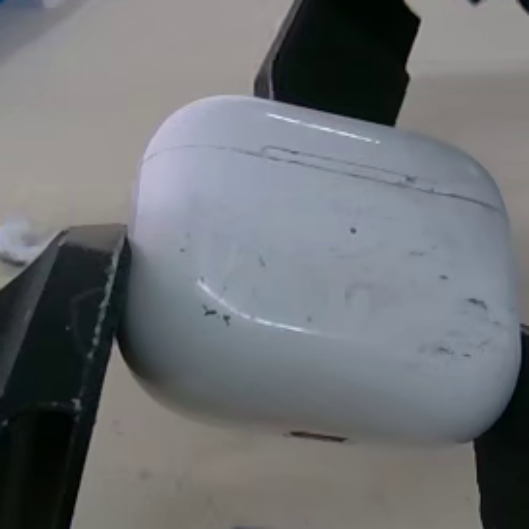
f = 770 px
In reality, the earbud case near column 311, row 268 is 4.5 centimetres wide.
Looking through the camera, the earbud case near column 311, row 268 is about 8.6 centimetres away.
